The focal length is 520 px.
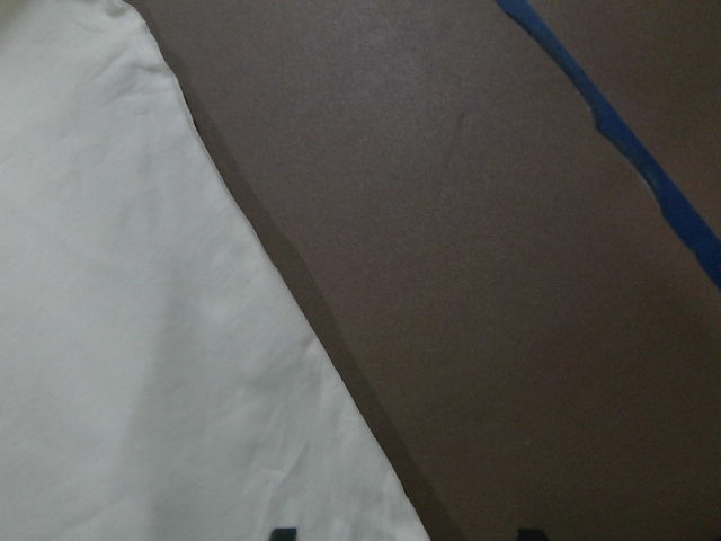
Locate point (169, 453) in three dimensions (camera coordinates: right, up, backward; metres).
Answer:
(-0.075, -0.072, -0.204)

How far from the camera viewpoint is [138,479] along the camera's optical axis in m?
0.20

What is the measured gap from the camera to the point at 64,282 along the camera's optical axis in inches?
9.12

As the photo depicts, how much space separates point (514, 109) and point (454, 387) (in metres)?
0.11

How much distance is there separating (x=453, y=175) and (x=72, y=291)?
6.77 inches

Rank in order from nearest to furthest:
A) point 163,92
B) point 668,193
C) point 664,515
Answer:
point 664,515
point 668,193
point 163,92

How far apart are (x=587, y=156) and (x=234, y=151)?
0.477ft

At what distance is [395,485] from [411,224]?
9.6 centimetres

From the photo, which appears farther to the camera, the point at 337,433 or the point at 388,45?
the point at 388,45

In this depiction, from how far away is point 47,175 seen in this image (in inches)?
9.73

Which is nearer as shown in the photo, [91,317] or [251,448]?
[251,448]

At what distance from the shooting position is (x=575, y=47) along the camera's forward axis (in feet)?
0.67

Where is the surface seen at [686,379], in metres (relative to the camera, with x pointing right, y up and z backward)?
(0.108, -0.037, -0.172)

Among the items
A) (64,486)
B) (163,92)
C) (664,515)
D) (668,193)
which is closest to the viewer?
(664,515)

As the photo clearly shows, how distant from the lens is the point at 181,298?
0.22m

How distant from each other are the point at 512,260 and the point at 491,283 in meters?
0.01

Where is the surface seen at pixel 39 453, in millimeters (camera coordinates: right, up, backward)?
(-134, -77, -217)

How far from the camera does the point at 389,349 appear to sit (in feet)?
0.65

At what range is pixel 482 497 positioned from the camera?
17.9 cm

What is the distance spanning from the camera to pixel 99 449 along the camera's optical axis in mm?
211

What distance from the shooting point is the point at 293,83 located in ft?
0.76

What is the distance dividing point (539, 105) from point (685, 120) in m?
0.05

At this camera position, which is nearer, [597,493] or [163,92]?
[597,493]
